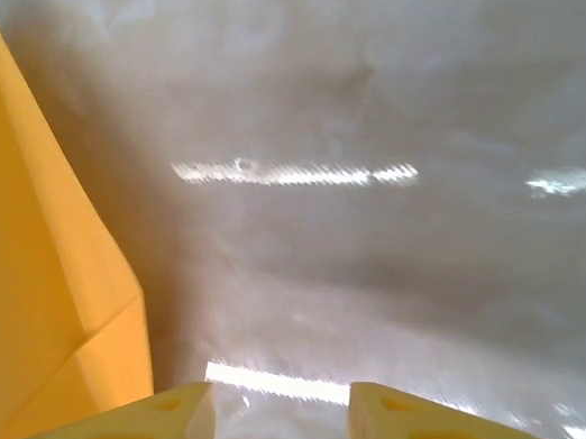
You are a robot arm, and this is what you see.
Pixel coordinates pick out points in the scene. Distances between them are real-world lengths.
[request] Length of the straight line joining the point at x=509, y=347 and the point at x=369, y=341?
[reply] About 3.2 centimeters
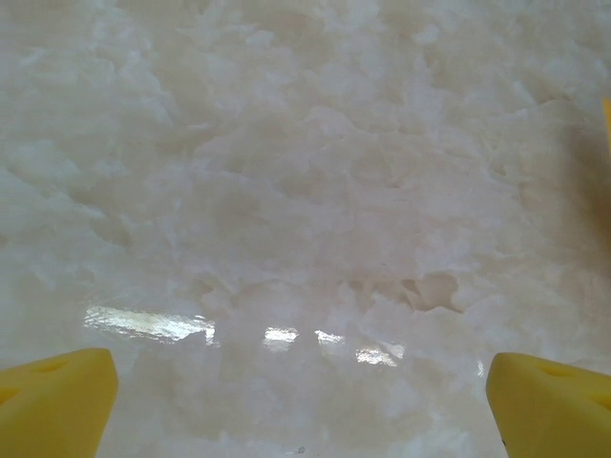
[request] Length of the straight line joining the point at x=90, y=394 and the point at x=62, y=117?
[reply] About 21.8 centimeters
